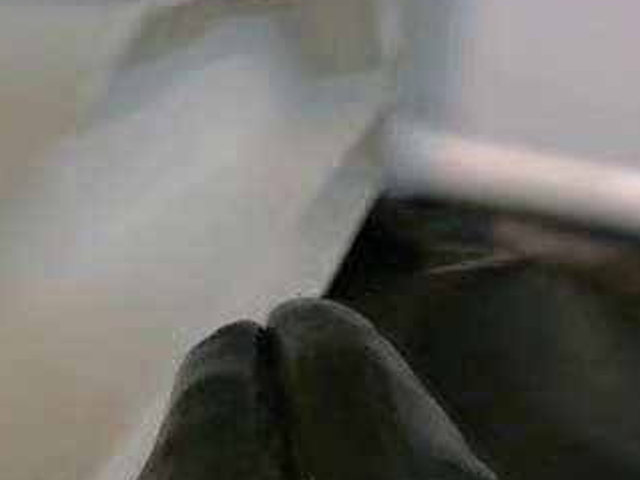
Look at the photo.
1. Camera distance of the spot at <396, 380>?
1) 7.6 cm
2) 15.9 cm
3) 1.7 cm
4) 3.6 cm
1
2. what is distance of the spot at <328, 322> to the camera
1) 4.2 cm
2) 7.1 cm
2
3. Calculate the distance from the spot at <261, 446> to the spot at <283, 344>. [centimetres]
1.3 cm
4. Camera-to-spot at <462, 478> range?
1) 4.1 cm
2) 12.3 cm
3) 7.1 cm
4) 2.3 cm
3
